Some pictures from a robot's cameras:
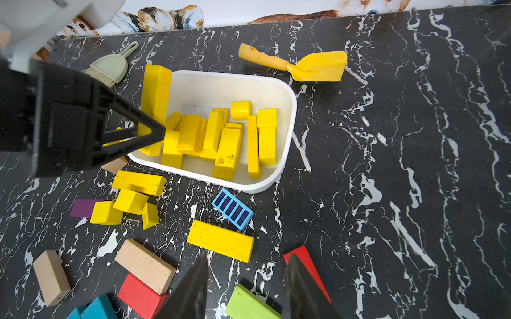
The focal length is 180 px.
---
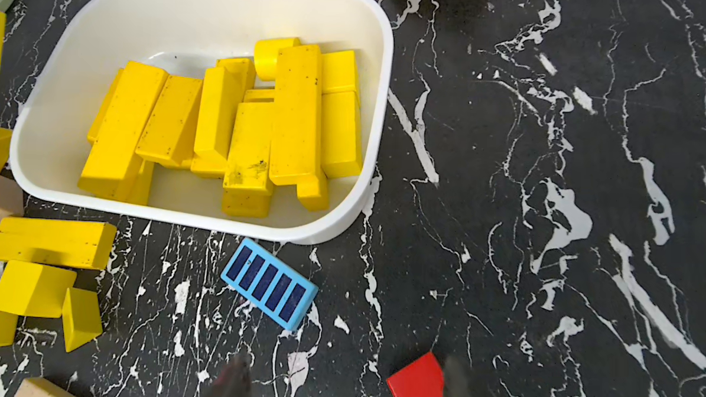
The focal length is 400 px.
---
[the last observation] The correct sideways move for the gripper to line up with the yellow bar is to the left.
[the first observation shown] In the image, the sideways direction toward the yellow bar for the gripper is left.
